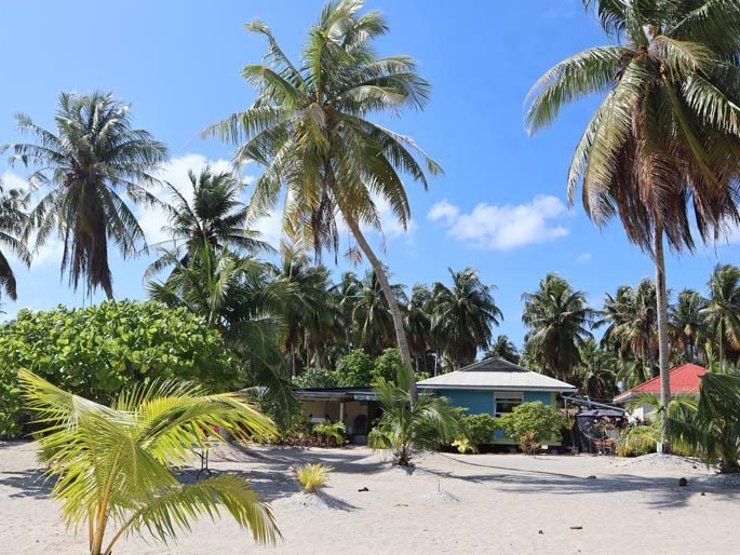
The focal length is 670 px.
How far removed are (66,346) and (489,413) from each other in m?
17.4

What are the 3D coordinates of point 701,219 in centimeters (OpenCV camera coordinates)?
(811, -141, 1622)

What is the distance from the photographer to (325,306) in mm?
40540

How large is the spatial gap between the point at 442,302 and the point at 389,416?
101 ft

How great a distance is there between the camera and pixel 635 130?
1514 cm

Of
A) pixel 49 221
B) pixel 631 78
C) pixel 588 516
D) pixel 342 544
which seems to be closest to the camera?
pixel 342 544

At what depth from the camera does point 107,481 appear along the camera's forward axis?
563 cm

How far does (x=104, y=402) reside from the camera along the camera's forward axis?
14.0 metres

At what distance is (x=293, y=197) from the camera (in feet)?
58.8

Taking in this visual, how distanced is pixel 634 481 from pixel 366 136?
1073 cm

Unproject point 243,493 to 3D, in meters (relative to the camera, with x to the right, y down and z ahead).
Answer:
(-1.06, 1.82, 5.69)

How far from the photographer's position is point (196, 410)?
5597 mm

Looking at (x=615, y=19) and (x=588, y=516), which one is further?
(x=615, y=19)

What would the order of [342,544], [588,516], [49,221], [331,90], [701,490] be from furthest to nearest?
[49,221] > [331,90] > [701,490] > [588,516] > [342,544]

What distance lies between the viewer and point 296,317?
3912 centimetres

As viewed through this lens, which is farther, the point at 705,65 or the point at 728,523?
the point at 705,65

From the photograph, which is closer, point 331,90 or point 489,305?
point 331,90

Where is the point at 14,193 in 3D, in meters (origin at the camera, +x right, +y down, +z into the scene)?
(-18.12, -4.27, 35.01)

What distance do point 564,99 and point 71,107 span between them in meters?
19.6

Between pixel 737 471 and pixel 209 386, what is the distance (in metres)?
11.2

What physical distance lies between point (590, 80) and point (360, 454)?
1405cm

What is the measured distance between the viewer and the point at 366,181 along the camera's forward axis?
59.1ft

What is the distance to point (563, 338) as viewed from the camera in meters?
43.4
